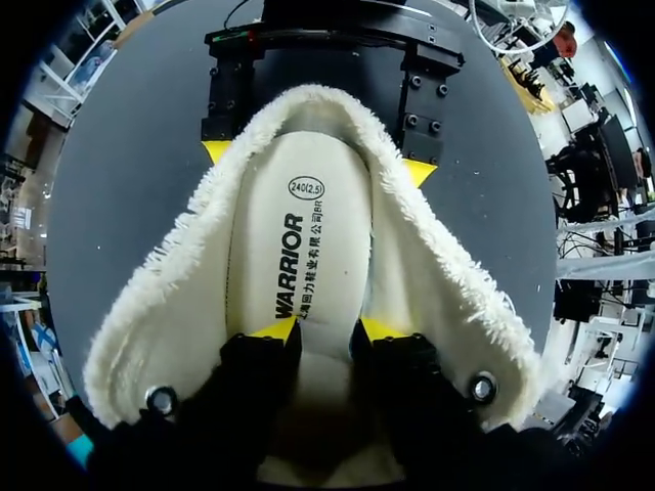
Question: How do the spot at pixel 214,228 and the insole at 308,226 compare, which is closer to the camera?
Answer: It looks like the spot at pixel 214,228 is nearer.

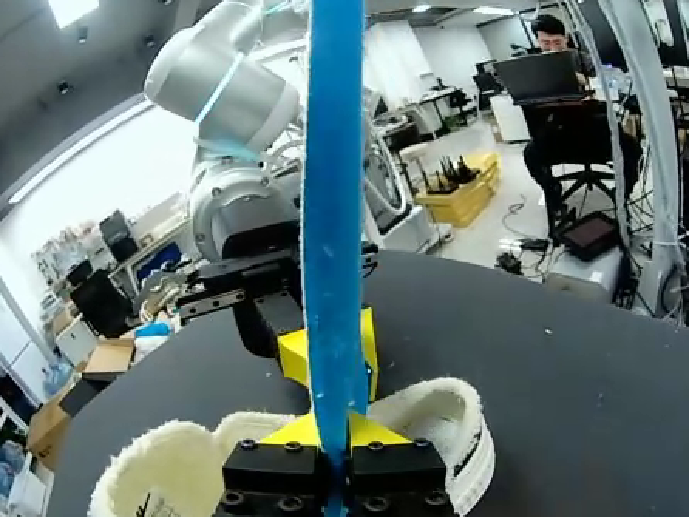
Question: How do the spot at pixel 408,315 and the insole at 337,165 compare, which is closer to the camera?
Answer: It looks like the insole at 337,165 is nearer.

